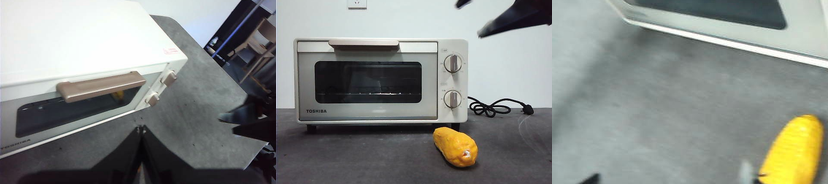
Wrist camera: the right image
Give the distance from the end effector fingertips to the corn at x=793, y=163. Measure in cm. approximately 17.1 centimeters
